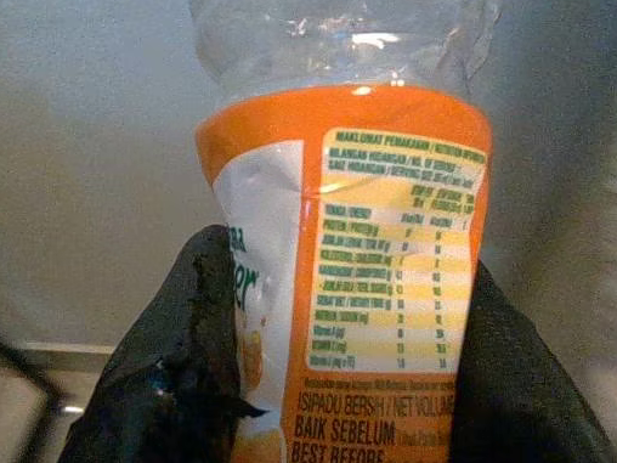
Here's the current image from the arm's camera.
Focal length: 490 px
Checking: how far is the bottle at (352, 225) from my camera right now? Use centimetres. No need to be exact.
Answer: 6 cm
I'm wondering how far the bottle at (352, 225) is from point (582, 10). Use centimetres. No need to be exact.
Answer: 34 cm
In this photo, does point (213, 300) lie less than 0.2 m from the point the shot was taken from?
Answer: yes
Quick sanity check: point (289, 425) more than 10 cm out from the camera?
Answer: no
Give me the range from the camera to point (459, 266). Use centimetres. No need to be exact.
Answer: 7 cm
